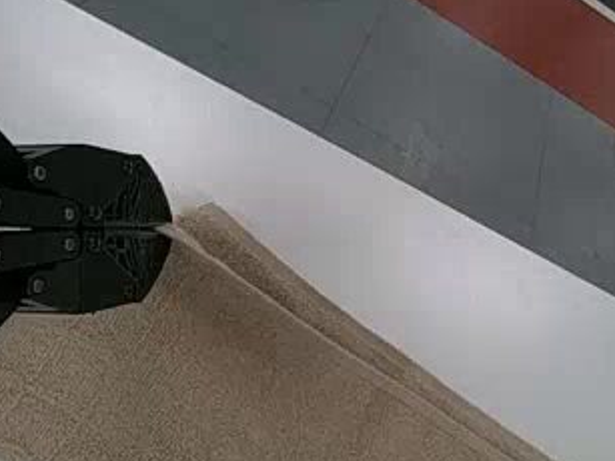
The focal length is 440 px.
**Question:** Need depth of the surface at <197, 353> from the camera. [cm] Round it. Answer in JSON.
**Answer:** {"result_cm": 26}

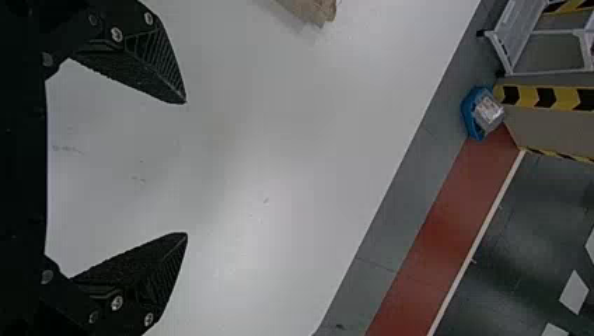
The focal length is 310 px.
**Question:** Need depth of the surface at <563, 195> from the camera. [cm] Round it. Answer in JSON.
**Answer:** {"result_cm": 353}

